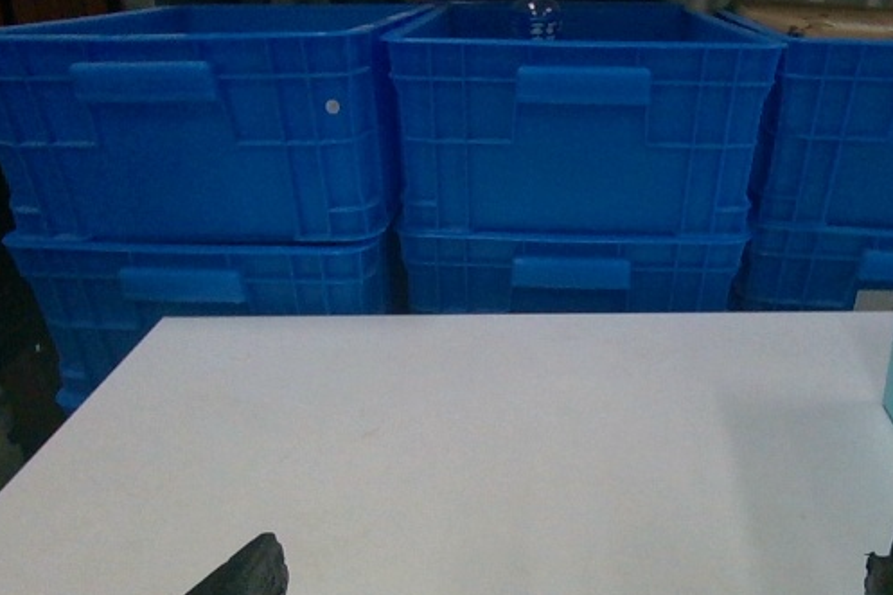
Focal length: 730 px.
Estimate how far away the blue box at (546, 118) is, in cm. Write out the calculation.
True size ≈ 29.2 cm
Endpoints: (401, 118), (759, 118)
Apparent size = 759 - 401 = 358 px
Depth = focal length * true size / apparent size = 730 * 29.2 / 358 = 59.5 cm
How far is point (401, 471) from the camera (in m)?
0.438
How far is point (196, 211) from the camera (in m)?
0.590
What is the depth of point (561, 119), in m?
0.593
